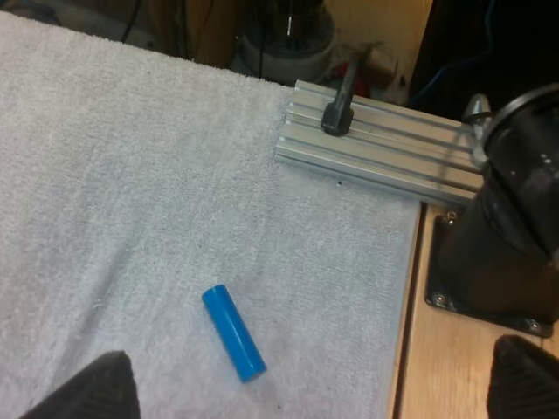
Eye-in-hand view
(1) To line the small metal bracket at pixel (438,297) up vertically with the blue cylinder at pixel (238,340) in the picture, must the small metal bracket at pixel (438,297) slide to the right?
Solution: no
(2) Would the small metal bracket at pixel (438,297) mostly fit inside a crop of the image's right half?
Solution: yes
